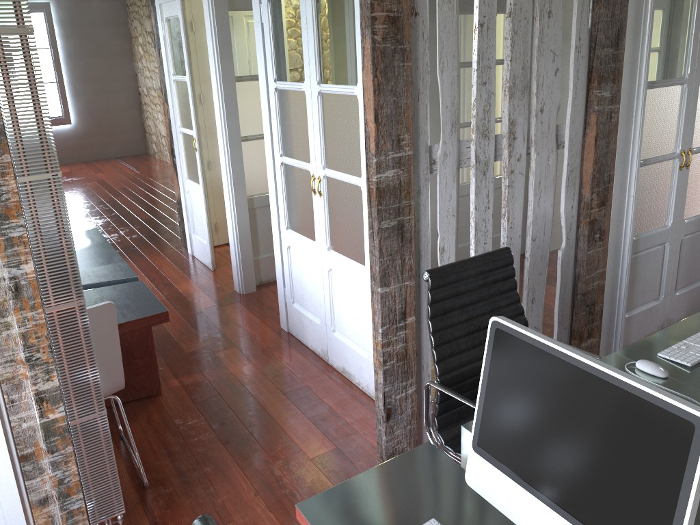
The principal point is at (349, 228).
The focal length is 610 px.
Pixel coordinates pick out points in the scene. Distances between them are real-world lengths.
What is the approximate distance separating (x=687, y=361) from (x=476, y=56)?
1366 mm

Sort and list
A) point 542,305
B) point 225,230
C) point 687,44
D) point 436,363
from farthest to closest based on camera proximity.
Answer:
1. point 225,230
2. point 687,44
3. point 542,305
4. point 436,363

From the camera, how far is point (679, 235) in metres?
3.62

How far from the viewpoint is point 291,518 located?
7.95 ft

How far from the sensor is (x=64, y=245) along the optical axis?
1801 mm

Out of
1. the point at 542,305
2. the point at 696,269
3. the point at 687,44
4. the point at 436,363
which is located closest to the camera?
the point at 436,363

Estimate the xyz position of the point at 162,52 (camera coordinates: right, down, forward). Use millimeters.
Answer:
(-1587, -1491, 5118)

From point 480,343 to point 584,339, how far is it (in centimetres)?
128

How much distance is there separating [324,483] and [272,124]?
2006mm

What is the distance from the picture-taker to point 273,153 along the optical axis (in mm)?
3652

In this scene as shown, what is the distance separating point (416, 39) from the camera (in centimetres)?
227

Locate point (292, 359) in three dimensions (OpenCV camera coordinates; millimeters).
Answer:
(-344, 791, 3645)

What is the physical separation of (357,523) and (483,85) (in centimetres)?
177

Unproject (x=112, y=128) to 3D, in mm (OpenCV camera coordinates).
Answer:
(-4296, -1817, 10946)

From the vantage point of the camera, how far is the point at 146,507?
99.2 inches

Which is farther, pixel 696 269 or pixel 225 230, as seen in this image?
pixel 225 230

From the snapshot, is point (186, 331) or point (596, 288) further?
point (186, 331)

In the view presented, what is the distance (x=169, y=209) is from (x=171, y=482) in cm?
498

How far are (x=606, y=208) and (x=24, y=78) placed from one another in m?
2.65

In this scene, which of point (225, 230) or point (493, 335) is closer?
point (493, 335)

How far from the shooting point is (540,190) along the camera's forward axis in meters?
2.85

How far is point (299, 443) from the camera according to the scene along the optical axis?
287cm

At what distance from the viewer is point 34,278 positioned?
1.79 m
